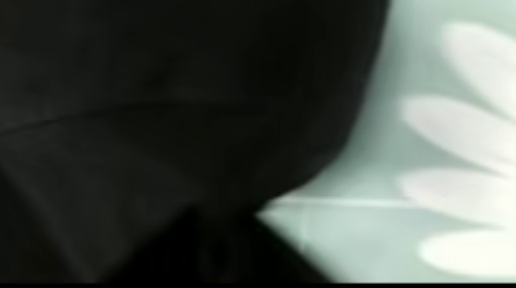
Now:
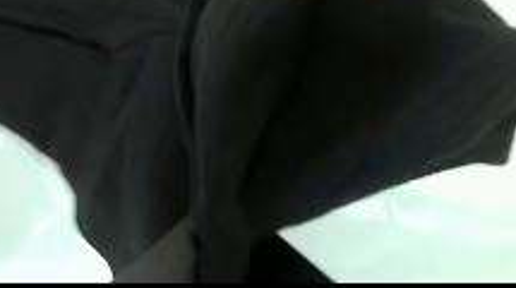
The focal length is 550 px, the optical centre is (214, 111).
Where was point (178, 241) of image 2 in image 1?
on the gripper
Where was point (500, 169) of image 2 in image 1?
out of view
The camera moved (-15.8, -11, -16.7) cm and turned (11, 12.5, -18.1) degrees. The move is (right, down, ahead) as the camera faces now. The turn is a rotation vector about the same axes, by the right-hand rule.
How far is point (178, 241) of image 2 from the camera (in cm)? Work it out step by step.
In image 1: it moves with the camera, so can't triangulate
Depth by eye ~ 15.6 cm
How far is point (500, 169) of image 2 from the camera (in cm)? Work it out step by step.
In image 1: out of view, so can't triangulate
Depth by eye ~ 29.2 cm
